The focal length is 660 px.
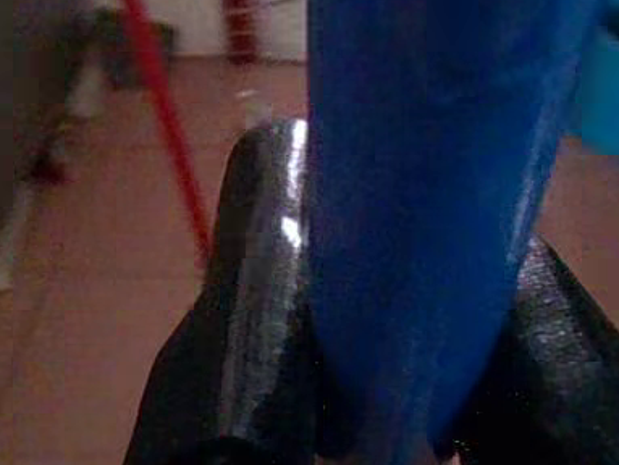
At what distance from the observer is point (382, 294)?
5.5 cm

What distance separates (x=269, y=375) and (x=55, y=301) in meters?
1.012

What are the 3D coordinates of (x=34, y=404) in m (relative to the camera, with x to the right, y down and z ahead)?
(-0.367, 0.229, 0.907)

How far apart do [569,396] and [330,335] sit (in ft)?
0.073

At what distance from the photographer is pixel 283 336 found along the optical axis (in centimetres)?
6.2

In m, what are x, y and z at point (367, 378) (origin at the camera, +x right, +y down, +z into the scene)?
(0.005, 0.014, 0.063)

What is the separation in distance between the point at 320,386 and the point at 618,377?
2.8 centimetres

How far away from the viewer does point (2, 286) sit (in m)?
1.004

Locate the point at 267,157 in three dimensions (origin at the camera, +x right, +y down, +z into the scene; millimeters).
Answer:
(-5, -10, 85)

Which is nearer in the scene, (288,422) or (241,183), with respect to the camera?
(288,422)

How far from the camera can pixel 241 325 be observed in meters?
0.062

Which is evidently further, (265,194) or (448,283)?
(265,194)

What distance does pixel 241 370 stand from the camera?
5.9cm

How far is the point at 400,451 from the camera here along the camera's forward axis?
71mm

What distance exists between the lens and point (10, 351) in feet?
3.120

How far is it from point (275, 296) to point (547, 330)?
0.027m

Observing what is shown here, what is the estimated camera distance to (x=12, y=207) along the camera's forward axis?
1.020 m

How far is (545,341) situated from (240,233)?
0.033 metres

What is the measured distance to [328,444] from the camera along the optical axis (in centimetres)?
7.4
